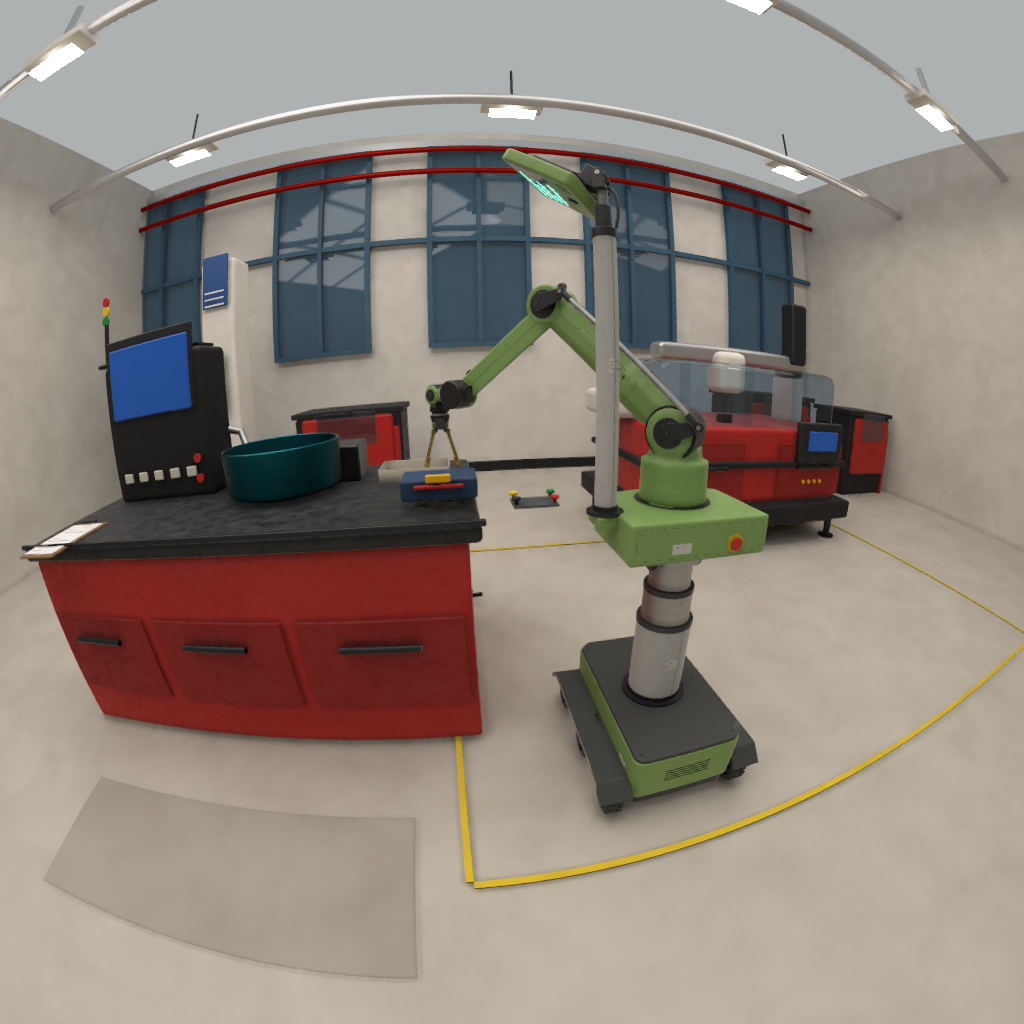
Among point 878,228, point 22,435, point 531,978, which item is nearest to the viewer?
point 531,978

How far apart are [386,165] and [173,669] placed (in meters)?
5.323

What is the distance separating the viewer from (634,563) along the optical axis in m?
0.946

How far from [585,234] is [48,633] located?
6.089m

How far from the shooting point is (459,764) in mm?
1248

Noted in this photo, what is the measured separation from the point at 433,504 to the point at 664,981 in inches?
55.85

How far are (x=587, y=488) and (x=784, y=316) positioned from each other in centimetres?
212.1

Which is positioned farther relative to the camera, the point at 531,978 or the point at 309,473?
the point at 309,473

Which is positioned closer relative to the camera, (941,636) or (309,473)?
(309,473)

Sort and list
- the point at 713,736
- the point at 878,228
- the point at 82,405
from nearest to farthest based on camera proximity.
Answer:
the point at 713,736
the point at 82,405
the point at 878,228

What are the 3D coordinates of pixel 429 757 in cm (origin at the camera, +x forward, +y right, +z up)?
(128.3, -26.8, -79.7)

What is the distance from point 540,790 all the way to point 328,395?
15.361 ft

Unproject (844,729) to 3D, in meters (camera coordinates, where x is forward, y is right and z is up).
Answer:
(1.182, 1.222, -0.799)

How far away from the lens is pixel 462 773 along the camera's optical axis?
3.977 feet

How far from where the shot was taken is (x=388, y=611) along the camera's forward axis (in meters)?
1.190

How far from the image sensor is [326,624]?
1.166 meters

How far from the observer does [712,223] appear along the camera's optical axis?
4581mm

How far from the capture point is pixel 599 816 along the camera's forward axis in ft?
3.431

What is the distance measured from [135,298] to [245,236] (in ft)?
5.389

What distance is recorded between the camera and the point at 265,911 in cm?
67.0

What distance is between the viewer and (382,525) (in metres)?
1.092

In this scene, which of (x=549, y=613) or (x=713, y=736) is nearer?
(x=713, y=736)

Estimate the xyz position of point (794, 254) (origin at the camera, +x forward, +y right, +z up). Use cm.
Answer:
(480.7, 409.8, 373.5)
